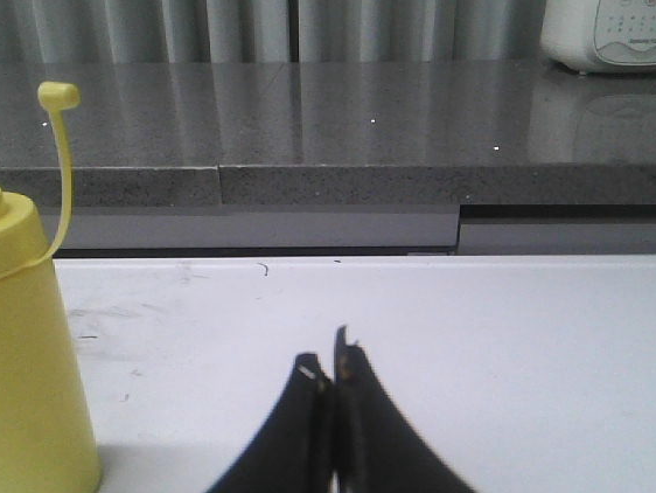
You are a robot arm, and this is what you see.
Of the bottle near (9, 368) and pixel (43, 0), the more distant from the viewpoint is pixel (43, 0).
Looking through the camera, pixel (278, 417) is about three inches away.
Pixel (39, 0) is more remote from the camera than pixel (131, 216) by nineteen inches.
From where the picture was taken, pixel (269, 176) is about twenty-one inches away.
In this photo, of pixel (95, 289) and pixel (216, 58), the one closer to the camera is pixel (95, 289).
